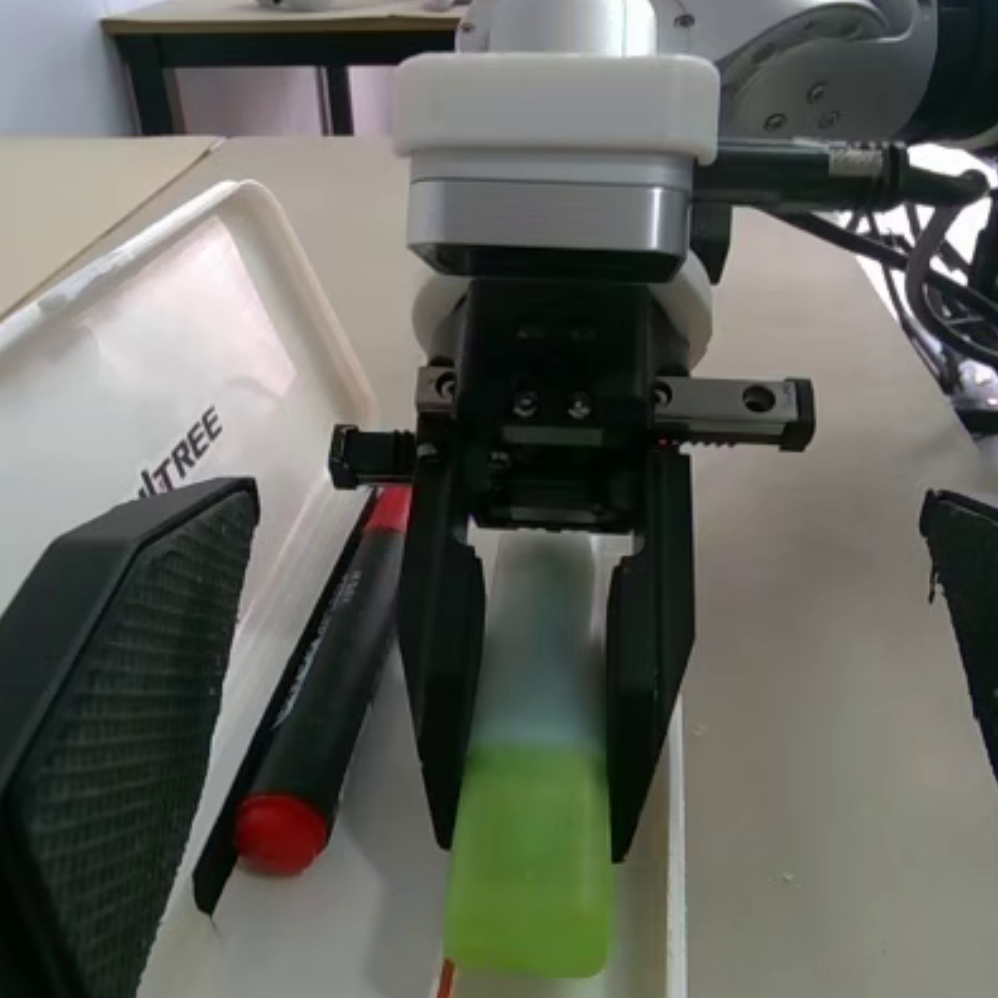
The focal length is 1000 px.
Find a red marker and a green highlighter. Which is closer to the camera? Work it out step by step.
Red marker: pixel (291, 799), depth ≈ 19.7 cm
Green highlighter: pixel (529, 875), depth ≈ 15.8 cm
Depths: 15.8 < 19.7
Closer: green highlighter
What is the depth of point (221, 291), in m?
0.261
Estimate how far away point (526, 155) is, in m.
0.155
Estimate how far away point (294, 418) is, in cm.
28.4
